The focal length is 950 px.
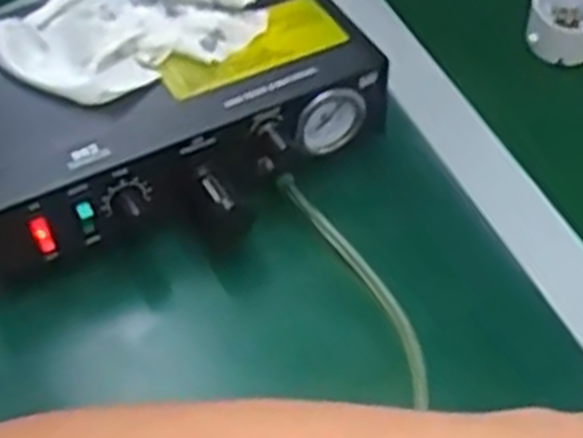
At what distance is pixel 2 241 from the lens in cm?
49.5

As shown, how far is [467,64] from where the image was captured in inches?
40.21

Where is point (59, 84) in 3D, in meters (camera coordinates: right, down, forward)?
(-0.130, -0.075, 0.545)

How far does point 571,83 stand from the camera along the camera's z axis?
3.469 ft

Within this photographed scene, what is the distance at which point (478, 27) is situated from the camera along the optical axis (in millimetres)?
996

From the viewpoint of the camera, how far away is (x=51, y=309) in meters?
0.530

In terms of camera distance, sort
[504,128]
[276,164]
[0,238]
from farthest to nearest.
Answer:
[504,128] → [276,164] → [0,238]

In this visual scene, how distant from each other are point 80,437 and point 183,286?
0.161 meters

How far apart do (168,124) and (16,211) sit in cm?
9.1

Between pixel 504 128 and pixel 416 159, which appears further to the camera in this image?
pixel 504 128

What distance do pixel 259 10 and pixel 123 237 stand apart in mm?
166

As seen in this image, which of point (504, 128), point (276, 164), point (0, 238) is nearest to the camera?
point (0, 238)

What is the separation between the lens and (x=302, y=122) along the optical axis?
0.537m

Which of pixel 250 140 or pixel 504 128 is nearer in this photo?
pixel 250 140

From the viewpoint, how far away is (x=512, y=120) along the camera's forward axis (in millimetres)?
1072

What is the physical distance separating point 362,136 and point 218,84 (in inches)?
3.55

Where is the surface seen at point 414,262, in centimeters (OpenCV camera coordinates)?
(7.9, 2.8, 61.0)

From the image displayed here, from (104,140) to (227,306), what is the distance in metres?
0.113

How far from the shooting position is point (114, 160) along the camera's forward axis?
19.87 inches

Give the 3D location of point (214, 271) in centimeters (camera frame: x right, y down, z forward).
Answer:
(-4.3, 2.9, 53.0)

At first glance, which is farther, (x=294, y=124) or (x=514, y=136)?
(x=514, y=136)

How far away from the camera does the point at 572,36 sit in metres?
0.644

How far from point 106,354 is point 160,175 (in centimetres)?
10.8
